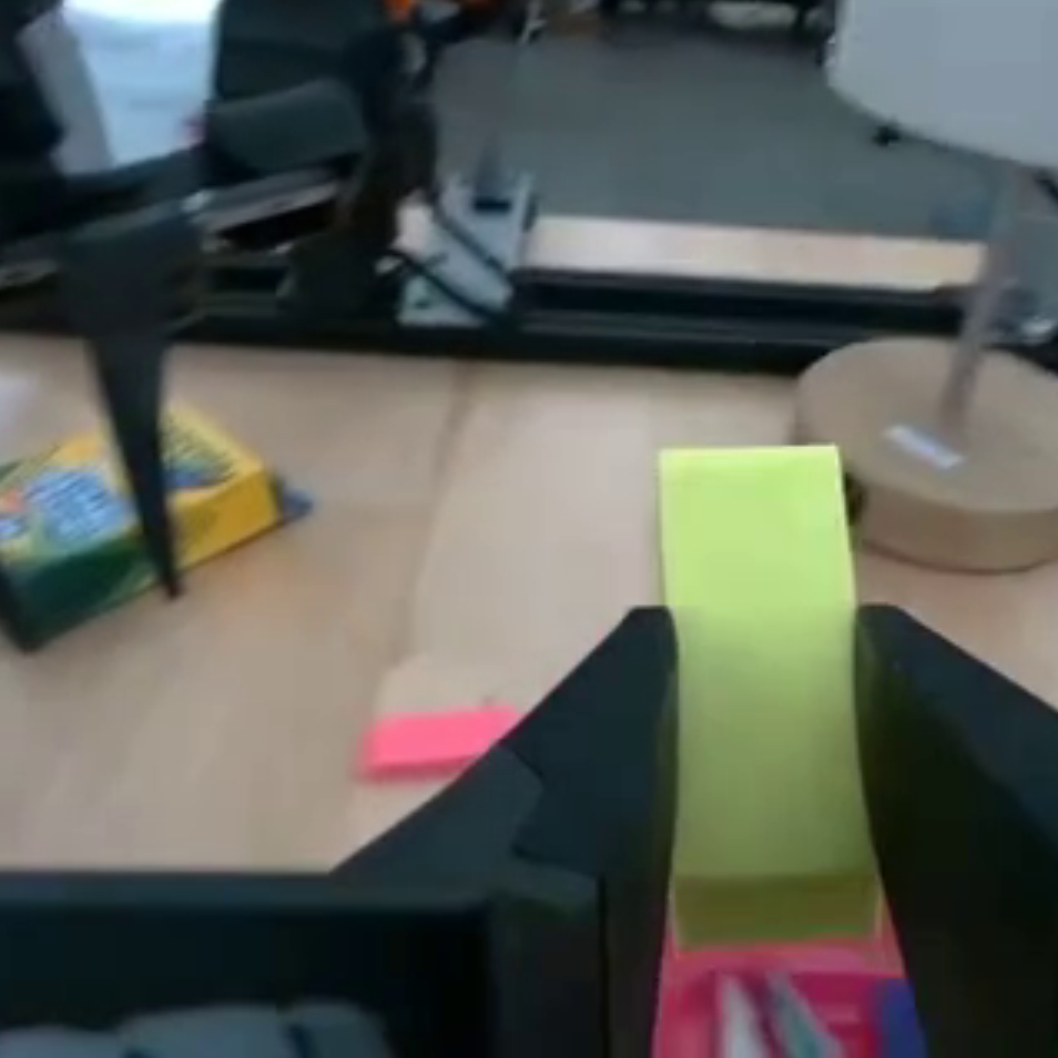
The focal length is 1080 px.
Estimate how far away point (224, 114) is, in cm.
23.3
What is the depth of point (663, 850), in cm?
8.6
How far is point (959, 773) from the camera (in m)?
0.075
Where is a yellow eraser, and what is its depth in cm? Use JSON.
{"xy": [770, 860], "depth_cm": 9.5}
